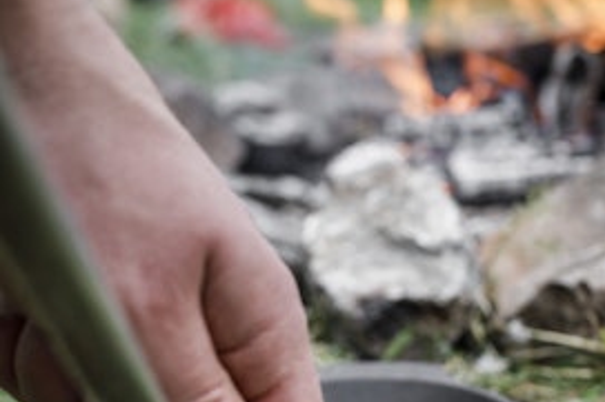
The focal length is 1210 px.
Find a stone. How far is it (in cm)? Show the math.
Location: (392, 254)
Opposite edges: (354, 145), (425, 356)
Apparent size = sqrt((425 - 354)^2 + (356 - 145)^2) = 223 px
True size: about 15.4 cm
Distance from the camera = focal length * true size / apparent size = 1210 * 15.4 / 223 = 83.6 cm
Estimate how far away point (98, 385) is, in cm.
38.3
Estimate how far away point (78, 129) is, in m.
0.420
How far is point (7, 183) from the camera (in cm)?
35.0
